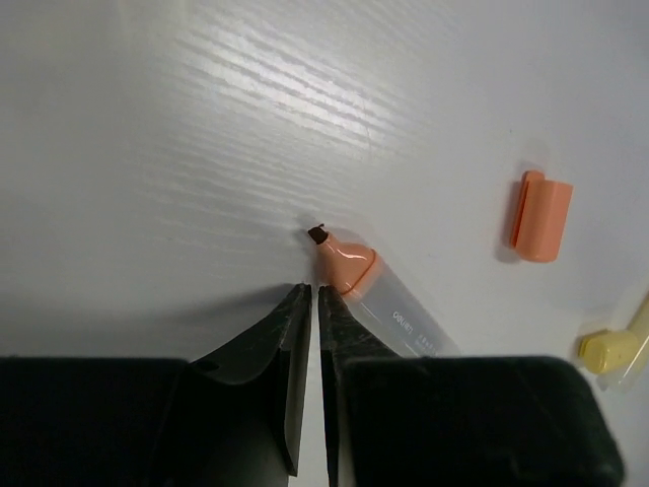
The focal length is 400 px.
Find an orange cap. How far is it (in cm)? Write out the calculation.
Location: (544, 202)
Endpoints: (530, 260), (548, 181)
Size in pixels = √((548 - 530)² + (260 - 181)²) = 81 px
Physical size ≈ 3.8 cm
Distance from the camera = focal length × physical size / size in pixels = 400 × 3.8 / 81 = 18.8 cm
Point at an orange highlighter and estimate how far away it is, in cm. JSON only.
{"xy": [379, 301], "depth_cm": 16.6}
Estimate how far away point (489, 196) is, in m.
0.188
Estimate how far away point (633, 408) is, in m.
0.317
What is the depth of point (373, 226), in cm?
15.9
